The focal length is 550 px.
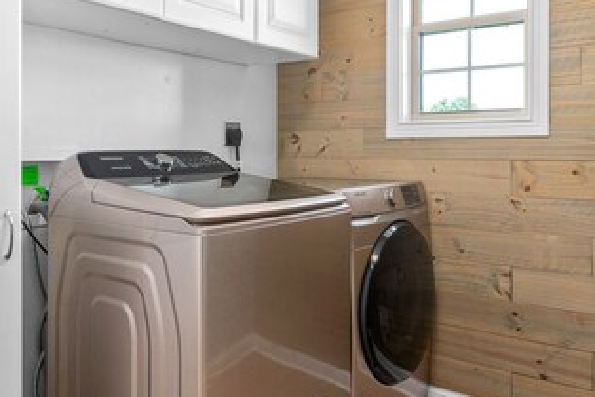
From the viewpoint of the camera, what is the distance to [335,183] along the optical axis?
7.23 feet

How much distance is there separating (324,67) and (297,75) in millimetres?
176

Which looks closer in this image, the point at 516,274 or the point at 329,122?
the point at 516,274

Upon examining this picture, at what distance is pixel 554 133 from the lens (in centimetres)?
220

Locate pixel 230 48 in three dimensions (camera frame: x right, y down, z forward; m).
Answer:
(-0.30, -0.68, 2.43)

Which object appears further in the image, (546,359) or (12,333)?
(546,359)

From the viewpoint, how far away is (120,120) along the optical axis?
7.32ft

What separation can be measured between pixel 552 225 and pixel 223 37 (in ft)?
5.02

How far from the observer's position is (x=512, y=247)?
233cm

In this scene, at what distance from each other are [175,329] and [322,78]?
179 cm

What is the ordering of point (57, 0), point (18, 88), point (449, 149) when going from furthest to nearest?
point (449, 149) → point (57, 0) → point (18, 88)

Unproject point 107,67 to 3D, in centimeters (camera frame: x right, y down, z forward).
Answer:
(-76, -53, 216)

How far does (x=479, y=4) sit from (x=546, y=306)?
4.41 feet

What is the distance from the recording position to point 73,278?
5.40 feet

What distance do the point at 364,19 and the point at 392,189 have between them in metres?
0.98

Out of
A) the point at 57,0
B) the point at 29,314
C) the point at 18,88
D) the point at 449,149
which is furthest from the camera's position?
the point at 449,149

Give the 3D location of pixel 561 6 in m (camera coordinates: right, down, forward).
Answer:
(1.07, -0.78, 2.14)

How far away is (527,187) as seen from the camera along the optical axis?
2277 mm

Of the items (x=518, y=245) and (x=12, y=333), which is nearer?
(x=12, y=333)

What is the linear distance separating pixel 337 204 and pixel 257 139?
1.20 metres

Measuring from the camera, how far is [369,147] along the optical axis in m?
2.70

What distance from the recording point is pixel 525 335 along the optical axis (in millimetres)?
2330

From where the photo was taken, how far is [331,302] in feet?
5.90
